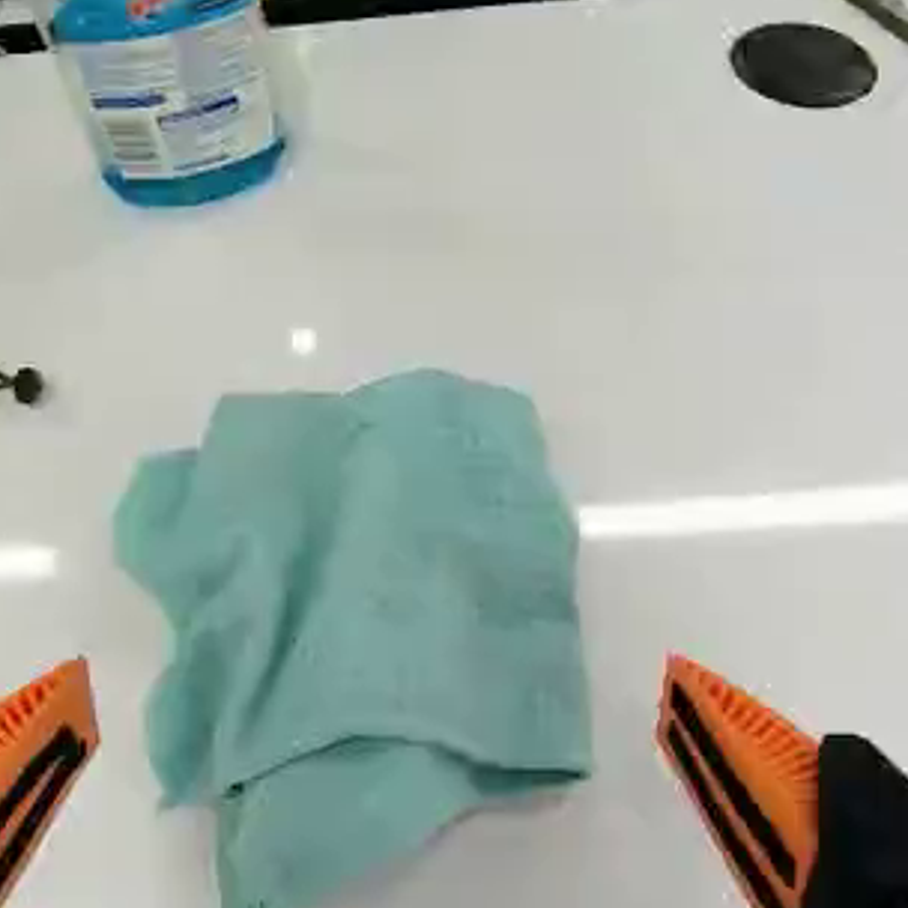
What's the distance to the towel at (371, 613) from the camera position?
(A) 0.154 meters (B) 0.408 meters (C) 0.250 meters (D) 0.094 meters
(C)

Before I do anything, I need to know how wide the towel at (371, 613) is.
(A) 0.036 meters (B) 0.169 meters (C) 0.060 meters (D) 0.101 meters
(B)

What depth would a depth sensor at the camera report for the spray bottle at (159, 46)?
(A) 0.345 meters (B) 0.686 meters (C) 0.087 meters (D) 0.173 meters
(A)

